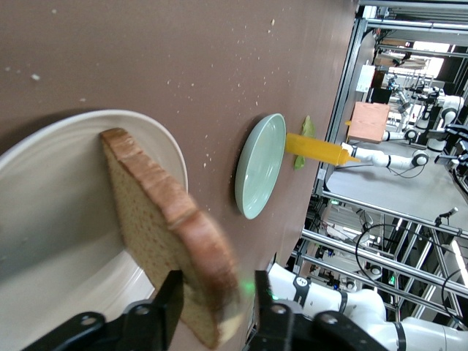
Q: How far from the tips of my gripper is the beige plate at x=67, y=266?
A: about 0.121 m
